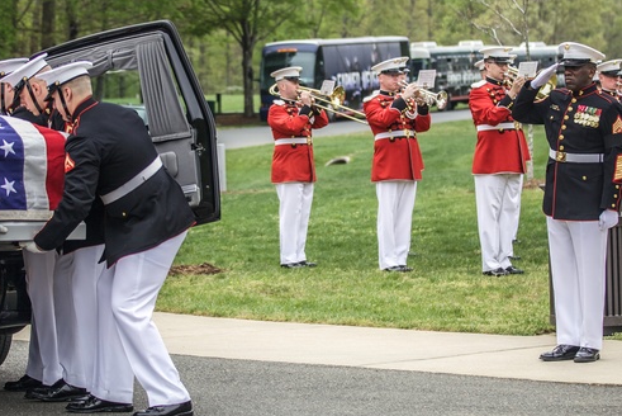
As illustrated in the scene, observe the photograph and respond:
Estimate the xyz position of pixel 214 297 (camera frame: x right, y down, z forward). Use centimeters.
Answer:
(-89, 82, 1236)

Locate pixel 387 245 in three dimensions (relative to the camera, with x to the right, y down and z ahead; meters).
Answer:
(0.78, 0.38, 13.86)

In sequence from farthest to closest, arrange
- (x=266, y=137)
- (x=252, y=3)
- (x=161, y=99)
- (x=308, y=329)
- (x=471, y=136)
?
1. (x=252, y=3)
2. (x=266, y=137)
3. (x=471, y=136)
4. (x=308, y=329)
5. (x=161, y=99)

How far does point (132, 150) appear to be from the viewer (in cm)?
732

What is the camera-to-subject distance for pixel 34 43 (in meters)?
41.4

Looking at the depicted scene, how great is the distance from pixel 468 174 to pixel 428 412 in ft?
58.5

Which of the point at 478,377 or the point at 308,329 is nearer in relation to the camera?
the point at 478,377

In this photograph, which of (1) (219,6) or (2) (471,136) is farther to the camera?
(1) (219,6)

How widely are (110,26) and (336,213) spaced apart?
21977 mm

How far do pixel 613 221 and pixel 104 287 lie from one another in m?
3.42

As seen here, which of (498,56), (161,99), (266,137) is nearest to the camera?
(161,99)

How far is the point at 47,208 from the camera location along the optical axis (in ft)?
25.4

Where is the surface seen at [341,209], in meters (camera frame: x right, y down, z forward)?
(0.46, 0.03, 20.20)

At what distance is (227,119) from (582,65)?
1748 inches

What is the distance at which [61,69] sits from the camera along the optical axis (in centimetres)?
750

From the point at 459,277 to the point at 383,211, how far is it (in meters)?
1.20

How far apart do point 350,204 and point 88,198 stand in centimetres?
1384

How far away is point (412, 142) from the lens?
14179 millimetres

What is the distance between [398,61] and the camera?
46.9ft

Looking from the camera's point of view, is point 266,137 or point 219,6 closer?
point 266,137

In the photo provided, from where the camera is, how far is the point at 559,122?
9.19m

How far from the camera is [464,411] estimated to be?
24.0 feet

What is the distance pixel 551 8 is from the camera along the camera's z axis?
2346 inches
